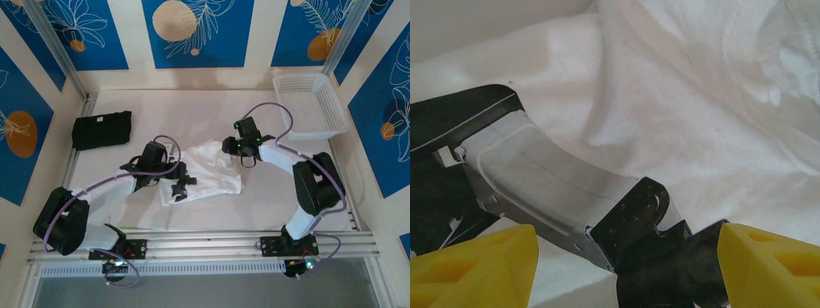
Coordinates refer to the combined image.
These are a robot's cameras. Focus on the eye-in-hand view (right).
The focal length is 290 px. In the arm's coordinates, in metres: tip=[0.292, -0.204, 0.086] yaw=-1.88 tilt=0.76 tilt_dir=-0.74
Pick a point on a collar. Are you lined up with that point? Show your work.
Collar: pixel (754, 29)
Going straight down, the gripper lands at: (582, 223)
Offset right in the image ≈ 0.121 m
Offset up in the image ≈ 0.131 m
Image right, in the arm's axes = (cos(yaw), sin(yaw)) = (cos(-1.88), sin(-1.88)) = (-0.304, -0.953)
Image up, in the arm's axes = (-sin(yaw), cos(yaw)) = (0.953, -0.304)
Move = offset right × image right + offset up × image up = 0.121 × (-0.304, -0.953) + 0.131 × (0.953, -0.304) = (0.088, -0.155) m
Goal = tip + move = (0.292, -0.204) + (0.088, -0.155) = (0.380, -0.359) m
Distance to move = √(0.088² + (-0.155)²) = 0.178 m
Lined up (within 0.02 m)? 0.178 ≥ 0.02, so no
